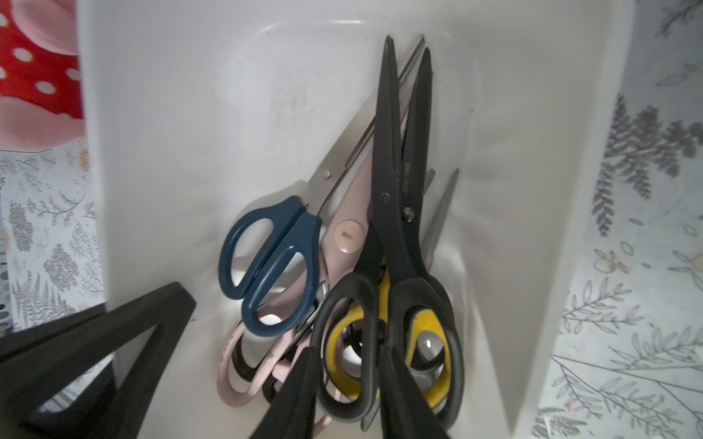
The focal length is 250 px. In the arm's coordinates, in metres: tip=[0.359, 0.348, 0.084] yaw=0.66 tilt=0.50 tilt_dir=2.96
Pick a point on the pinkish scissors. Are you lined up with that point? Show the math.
Pinkish scissors: at (348, 236)
Spot straight below the gripper: (354, 350)
Error right in the image ~ -0.013 m
Error up in the image ~ 0.039 m
Image right, in the arm's axes = (cos(yaw), sin(yaw)) = (cos(0.66), sin(0.66)) = (0.790, 0.613)
Image up, in the arm's axes = (-sin(yaw), cos(yaw)) = (-0.613, 0.790)
Move = error right * image right + error up * image up = -0.013 * (0.790, 0.613) + 0.039 * (-0.613, 0.790) = (-0.034, 0.023) m
Goal = tip + move = (0.359, 0.348) + (-0.034, 0.023) = (0.325, 0.371) m
Length of the move = sqrt((-0.034)**2 + 0.023**2) = 0.041 m
Lined up (within 0.02 m)? 0.041 >= 0.02, so no
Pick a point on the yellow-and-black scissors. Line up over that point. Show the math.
Yellow-and-black scissors: at (426, 319)
Spot straight below the gripper: (354, 350)
Error right in the image ~ 0.027 m
Error up in the image ~ 0.009 m
Image right, in the arm's axes = (cos(yaw), sin(yaw)) = (cos(0.66), sin(0.66)) = (0.790, 0.613)
Image up, in the arm's axes = (-sin(yaw), cos(yaw)) = (-0.613, 0.790)
Move = error right * image right + error up * image up = 0.027 * (0.790, 0.613) + 0.009 * (-0.613, 0.790) = (0.016, 0.024) m
Goal = tip + move = (0.359, 0.348) + (0.016, 0.024) = (0.375, 0.372) m
Length of the move = sqrt(0.016**2 + 0.024**2) = 0.029 m
Already lined up (within 0.02 m)? 0.029 >= 0.02, so no
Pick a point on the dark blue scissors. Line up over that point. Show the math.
Dark blue scissors: at (296, 236)
Spot straight below the gripper: (354, 350)
Error right in the image ~ -0.042 m
Error up in the image ~ 0.037 m
Image right, in the arm's axes = (cos(yaw), sin(yaw)) = (cos(0.66), sin(0.66)) = (0.790, 0.613)
Image up, in the arm's axes = (-sin(yaw), cos(yaw)) = (-0.613, 0.790)
Move = error right * image right + error up * image up = -0.042 * (0.790, 0.613) + 0.037 * (-0.613, 0.790) = (-0.056, 0.003) m
Goal = tip + move = (0.359, 0.348) + (-0.056, 0.003) = (0.303, 0.351) m
Length of the move = sqrt((-0.056)**2 + 0.003**2) = 0.056 m
Already lined up (within 0.02 m)? 0.056 >= 0.02, so no
